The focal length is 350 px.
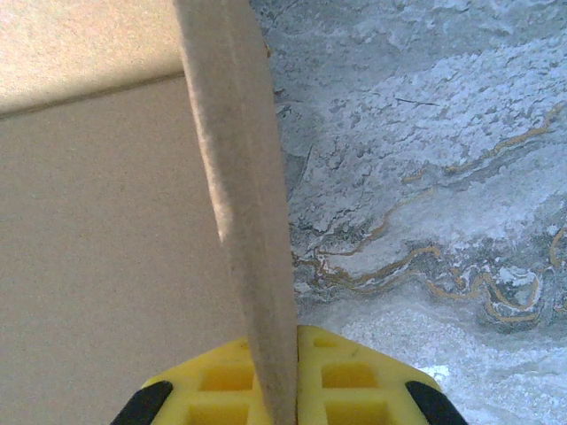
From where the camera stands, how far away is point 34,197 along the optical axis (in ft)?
0.403

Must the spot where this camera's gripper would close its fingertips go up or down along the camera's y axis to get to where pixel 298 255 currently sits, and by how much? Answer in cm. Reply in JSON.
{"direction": "up", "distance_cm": 1.9}

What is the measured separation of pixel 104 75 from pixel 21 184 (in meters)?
0.054

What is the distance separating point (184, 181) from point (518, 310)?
0.124m

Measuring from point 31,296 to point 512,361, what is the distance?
0.180 meters

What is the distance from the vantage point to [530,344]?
0.122 meters

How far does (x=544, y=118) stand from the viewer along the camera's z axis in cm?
11.3

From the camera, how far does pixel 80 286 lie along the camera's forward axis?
0.123 m

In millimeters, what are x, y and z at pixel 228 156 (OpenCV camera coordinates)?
(-8, -8, 48)

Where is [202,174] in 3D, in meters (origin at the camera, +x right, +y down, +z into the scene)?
(-0.026, -0.012, 0.108)

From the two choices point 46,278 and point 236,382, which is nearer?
point 236,382

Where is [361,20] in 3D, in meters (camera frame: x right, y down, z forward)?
(0.026, -0.067, 0.119)

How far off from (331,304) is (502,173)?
3.00 inches

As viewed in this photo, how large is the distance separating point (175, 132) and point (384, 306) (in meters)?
0.096

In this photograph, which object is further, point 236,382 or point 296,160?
point 296,160

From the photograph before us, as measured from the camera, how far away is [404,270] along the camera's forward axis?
0.127 m

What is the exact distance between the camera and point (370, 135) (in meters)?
0.123

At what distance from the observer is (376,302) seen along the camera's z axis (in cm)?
13.0

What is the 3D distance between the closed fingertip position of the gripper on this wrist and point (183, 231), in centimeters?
4.8

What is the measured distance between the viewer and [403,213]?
124 mm

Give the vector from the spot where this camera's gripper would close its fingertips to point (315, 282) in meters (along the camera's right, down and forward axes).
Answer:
(0.011, -0.009, 0.040)

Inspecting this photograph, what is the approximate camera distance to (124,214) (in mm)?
115

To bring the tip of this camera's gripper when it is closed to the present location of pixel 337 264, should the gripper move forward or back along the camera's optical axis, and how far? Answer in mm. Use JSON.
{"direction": "forward", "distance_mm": 38}

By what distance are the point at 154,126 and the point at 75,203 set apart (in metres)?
0.041
